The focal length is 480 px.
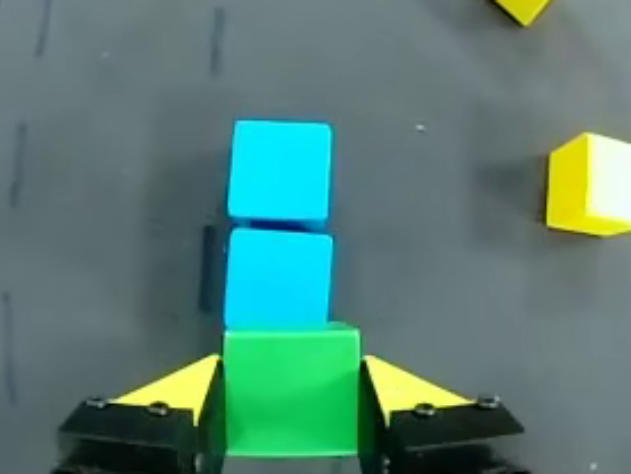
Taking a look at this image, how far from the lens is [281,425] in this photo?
104 millimetres

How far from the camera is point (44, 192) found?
0.170m

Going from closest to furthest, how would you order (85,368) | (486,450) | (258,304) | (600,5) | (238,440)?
(486,450)
(238,440)
(258,304)
(85,368)
(600,5)

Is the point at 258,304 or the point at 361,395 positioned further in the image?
the point at 258,304

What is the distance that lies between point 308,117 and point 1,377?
16.5 cm

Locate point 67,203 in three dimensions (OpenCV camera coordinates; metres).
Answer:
(-0.097, -0.011, 0.170)

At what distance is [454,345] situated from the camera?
168 mm

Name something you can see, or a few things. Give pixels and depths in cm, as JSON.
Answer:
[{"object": "green cube", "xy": [292, 388], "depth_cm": 10.5}]

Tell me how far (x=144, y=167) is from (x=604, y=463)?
0.229 meters

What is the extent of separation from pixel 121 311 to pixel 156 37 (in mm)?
111

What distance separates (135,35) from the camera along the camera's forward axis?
177 mm

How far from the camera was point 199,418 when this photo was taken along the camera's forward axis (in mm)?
82

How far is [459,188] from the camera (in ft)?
0.572

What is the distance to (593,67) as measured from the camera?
0.597ft

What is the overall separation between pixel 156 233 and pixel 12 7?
138 mm

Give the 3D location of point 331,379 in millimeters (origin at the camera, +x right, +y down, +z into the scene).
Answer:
(4, 32, 105)

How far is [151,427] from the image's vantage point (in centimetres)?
7.5

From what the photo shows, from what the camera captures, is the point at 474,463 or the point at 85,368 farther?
the point at 85,368
